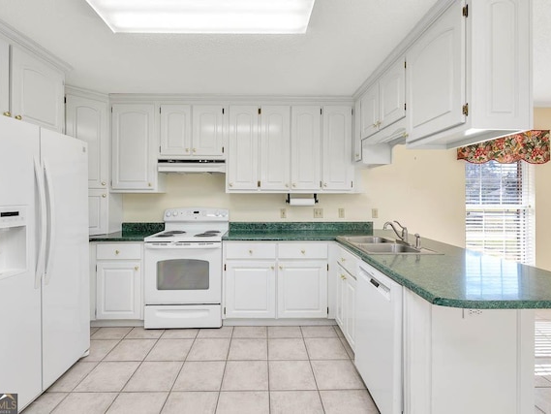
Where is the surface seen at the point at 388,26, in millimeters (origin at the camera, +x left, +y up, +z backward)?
(-726, 1159, -1885)

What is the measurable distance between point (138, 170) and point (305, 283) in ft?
6.92

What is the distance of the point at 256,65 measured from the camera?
238 cm

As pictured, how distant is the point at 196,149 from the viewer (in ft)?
10.1

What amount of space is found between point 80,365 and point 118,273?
0.83 m

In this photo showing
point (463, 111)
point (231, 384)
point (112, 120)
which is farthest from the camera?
point (112, 120)

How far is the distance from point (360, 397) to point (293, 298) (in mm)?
1119

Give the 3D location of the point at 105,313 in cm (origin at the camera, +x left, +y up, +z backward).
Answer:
(168, -105, -279)

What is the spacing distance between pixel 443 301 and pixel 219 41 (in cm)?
204

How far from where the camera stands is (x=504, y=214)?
12.1 ft

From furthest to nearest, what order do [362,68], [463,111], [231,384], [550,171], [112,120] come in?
[550,171]
[112,120]
[362,68]
[231,384]
[463,111]

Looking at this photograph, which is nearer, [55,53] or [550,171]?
[55,53]

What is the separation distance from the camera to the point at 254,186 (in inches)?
123

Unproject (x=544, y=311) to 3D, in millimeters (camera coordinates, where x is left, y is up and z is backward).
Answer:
(-3078, -1197, -3416)

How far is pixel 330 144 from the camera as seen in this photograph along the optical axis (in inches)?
124

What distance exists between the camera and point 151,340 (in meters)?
2.58

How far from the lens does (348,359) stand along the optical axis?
7.60 ft

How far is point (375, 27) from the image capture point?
6.22ft

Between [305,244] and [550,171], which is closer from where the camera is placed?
[305,244]

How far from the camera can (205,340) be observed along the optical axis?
2588 millimetres

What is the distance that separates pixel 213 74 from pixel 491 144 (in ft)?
10.4

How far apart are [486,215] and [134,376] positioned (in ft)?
13.6

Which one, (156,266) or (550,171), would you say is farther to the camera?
(550,171)
